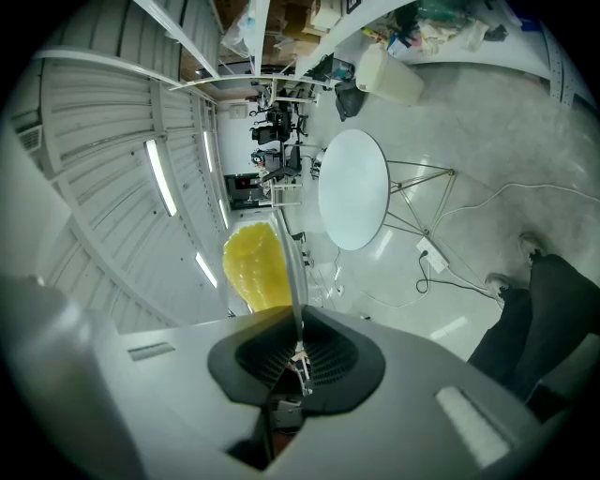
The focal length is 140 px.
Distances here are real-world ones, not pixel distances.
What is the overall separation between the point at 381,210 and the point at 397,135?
89.4 cm

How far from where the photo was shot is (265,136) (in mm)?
2490

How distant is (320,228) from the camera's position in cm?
242.7

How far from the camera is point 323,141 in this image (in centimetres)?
183.8

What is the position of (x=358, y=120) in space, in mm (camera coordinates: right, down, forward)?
(541, -1160, 1082)

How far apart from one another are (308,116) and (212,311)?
500.4cm

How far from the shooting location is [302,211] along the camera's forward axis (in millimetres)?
3347

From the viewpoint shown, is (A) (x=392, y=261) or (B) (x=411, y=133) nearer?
(B) (x=411, y=133)

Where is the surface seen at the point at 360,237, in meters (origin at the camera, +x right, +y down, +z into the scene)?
(0.202, -0.008, 0.475)

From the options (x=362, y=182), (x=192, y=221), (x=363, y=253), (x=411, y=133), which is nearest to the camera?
(x=362, y=182)

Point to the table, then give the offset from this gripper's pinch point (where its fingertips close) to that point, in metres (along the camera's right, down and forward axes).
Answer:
(352, 202), offset (0.190, -0.188, 0.387)

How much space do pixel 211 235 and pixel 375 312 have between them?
474.6 cm

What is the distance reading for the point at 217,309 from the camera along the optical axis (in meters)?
3.502

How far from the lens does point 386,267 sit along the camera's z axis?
1.093 meters

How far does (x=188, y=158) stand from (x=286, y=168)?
2940 mm

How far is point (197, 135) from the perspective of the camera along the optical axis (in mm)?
2819

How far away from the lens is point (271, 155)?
9.319ft

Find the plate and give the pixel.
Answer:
(292, 266)

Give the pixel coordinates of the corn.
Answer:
(255, 266)

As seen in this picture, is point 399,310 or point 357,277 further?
point 357,277
